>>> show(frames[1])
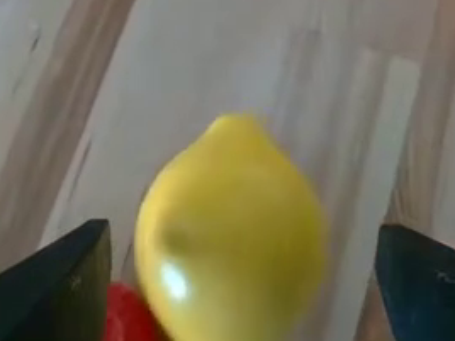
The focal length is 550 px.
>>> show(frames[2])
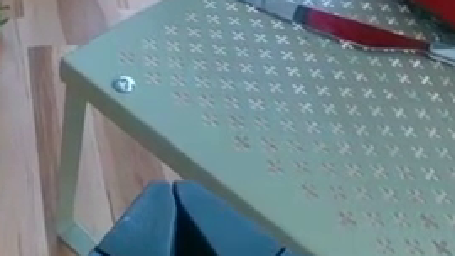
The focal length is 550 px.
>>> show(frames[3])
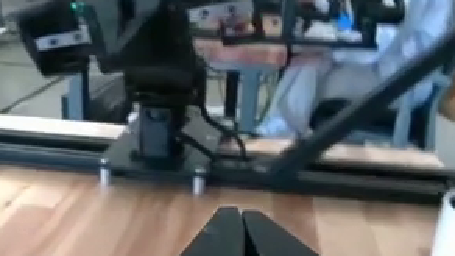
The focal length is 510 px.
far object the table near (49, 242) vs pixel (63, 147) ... Pixel (63, 147).
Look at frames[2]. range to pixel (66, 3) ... 49 centimetres.
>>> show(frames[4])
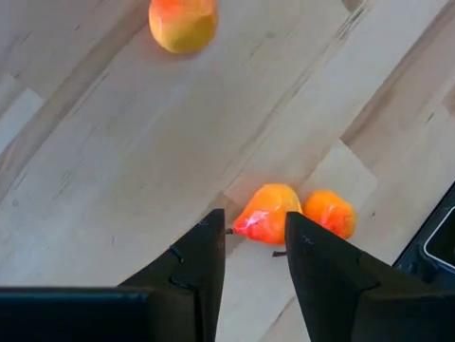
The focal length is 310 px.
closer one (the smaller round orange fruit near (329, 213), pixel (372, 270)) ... Pixel (372, 270).
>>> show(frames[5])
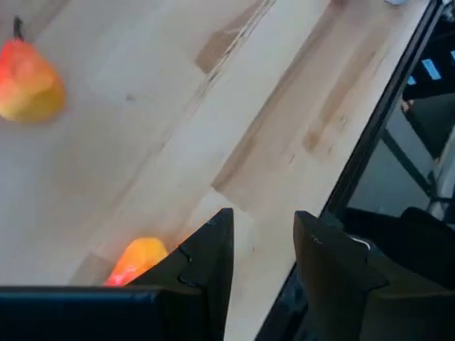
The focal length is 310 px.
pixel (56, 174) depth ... 16 centimetres.
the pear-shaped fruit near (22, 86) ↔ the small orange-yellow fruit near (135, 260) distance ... 10 centimetres.
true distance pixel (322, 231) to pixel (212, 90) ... 14 centimetres.
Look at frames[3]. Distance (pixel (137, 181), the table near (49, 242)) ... 16 centimetres.
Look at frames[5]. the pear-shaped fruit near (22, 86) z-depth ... 13 centimetres.
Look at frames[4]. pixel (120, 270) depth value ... 16 centimetres.
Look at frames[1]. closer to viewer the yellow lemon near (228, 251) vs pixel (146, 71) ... The yellow lemon near (228, 251).
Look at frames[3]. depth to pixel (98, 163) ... 59 centimetres.
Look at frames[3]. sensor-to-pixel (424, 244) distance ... 50 centimetres.
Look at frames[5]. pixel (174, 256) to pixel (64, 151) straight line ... 12 centimetres.
